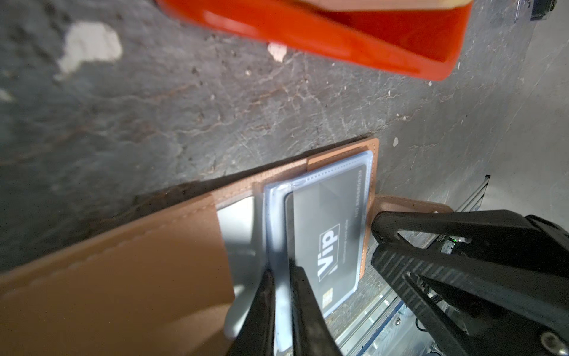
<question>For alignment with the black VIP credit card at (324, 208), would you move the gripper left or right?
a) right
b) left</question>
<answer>a</answer>
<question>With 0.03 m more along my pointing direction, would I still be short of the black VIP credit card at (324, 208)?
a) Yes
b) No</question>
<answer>b</answer>
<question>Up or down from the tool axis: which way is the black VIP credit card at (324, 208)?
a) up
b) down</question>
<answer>a</answer>
